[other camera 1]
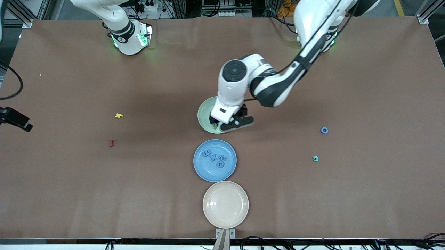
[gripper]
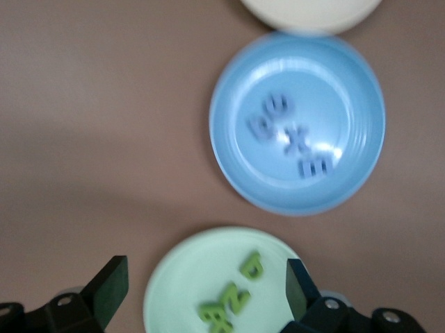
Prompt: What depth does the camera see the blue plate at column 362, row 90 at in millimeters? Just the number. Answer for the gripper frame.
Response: 299

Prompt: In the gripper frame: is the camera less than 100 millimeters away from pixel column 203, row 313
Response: no

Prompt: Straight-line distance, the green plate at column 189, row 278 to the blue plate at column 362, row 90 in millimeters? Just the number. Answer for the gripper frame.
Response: 289

